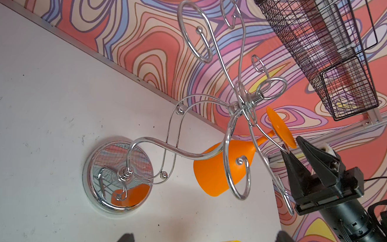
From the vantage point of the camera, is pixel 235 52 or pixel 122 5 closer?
pixel 122 5

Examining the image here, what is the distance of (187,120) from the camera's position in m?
0.665

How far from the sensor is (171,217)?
476 millimetres

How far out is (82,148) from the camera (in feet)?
1.340

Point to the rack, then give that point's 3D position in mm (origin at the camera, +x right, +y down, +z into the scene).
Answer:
(119, 174), at (-155, 105, 416)

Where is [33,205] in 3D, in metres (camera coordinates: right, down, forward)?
(-0.258, 0.128, 0.322)

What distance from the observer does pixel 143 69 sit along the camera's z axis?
0.596m

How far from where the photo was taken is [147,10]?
1.553 feet

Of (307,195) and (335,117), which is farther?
(335,117)

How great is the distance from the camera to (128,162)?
43.7cm

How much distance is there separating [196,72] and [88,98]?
0.985 ft

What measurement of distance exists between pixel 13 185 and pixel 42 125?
107 mm

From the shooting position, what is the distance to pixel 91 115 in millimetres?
450

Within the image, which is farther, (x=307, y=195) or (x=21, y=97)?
(x=21, y=97)

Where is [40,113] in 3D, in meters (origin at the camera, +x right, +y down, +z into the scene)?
(-0.288, -0.012, 0.385)

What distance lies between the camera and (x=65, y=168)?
0.374 metres

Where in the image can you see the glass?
(215, 170)

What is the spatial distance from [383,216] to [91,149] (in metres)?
0.517

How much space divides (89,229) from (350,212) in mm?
434
